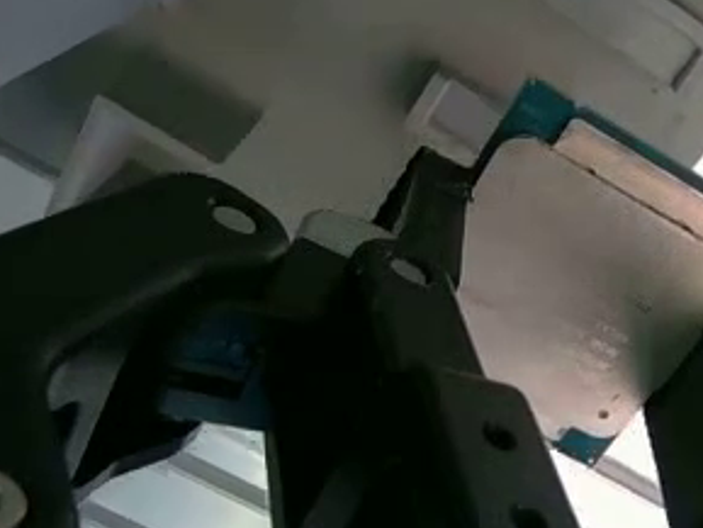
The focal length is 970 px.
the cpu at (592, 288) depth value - 14 centimeters
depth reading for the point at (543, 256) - 14 centimeters
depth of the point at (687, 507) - 13 centimeters
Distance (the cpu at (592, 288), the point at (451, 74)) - 13 centimeters
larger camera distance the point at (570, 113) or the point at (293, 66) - the point at (293, 66)
